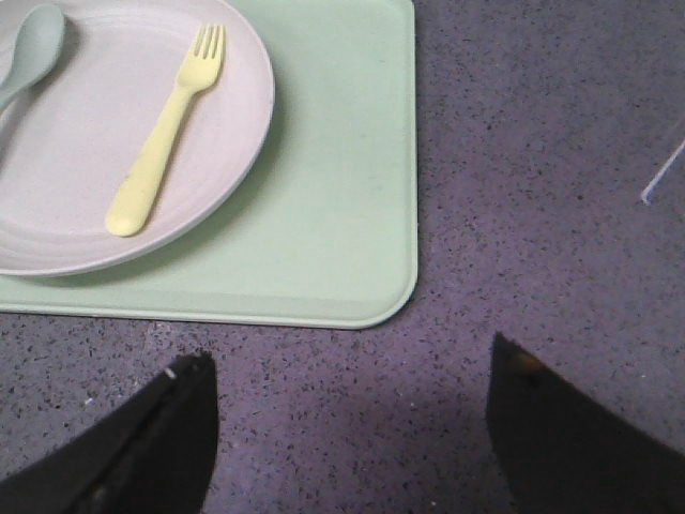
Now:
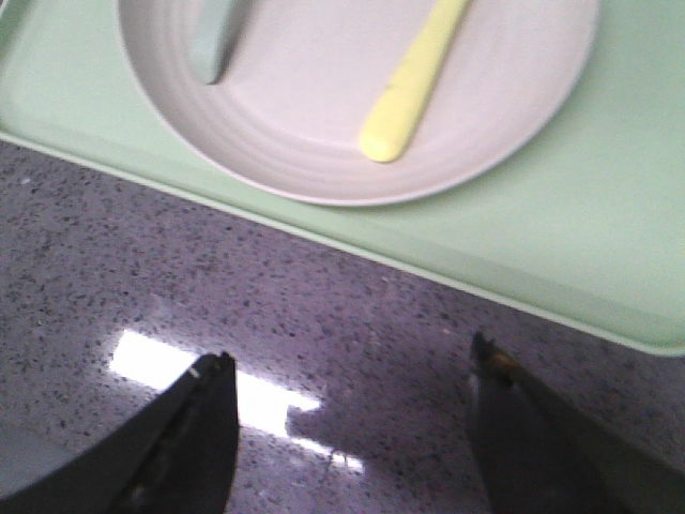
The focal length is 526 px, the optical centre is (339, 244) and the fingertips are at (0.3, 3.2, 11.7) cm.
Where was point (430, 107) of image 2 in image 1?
[166, 188]
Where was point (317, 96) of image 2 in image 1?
[68, 197]
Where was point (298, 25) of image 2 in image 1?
[50, 146]
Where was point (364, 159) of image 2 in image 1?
[113, 237]
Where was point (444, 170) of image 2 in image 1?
[174, 228]
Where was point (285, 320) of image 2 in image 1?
[50, 396]
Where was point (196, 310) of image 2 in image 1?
out of view
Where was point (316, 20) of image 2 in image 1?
[65, 141]
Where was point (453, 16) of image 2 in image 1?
[178, 117]
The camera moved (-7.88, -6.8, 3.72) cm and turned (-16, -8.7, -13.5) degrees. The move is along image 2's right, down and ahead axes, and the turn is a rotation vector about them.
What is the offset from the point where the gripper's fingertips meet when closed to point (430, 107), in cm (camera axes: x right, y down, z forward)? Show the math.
In image 1: (166, 188)
Lens distortion: small
Corrected for the turn = (166, 188) rotated by (16, 8.7, 13.5) degrees = (277, 4)
Disparity in x = 277 − 430 = -153 px
Pixels from centre = 277 − 339 = -62 px
Depth = (focal length × move right − pixels from centre × move ahead) / disparity = (526 × (-7.88) − (-62) × 3.72) / (-153) = (-4144.88 − (-230.64)) / (-153) = -3914.24 / (-153) = 25.6 cm
Right of the camera = (x − centre x) × depth / focal length = (430 − 339) × 25.6 / 526 = 4.4 cm
Down from the camera = (y − centre y) × depth / focal length = (107 − 244) × 25.6 / 526 = -6.7 cm
Offset = (right, down, depth) − fingertips = (4.4, -6.7, 25.6) − (0.3, 3.2, 11.7) = (4.1, -9.9, 13.9) cm
Between the fingers? no
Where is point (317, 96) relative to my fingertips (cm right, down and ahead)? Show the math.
In image 1: (68, 197)
Lens distortion: small
Corrected for the turn = (68, 197) rotated by (16, 8.7, 13.5) degrees = (181, -6)
Disparity in x = 181 − 317 = -136 px
Pixels from centre = 181 − 339 = -158 px
Depth = (focal length × move right − pixels from centre × move ahead) / disparity = (526 × (-7.88) − (-158) × 3.72) / (-136) = (-4144.88 − (-587.76)) / (-136) = -3557.12 / (-136) = 26.2 cm
Right of the camera = (x − centre x) × depth / focal length = (317 − 339) × 26.2 / 526 = -1.1 cm
Down from the camera = (y − centre y) × depth / focal length = (96 − 244) × 26.2 / 526 = -7.4 cm
Offset = (right, down, depth) − fingertips = (-1.1, -7.4, 26.2) − (0.3, 3.2, 11.7) = (-1.4, -10.6, 14.5) cm
Between the fingers? no
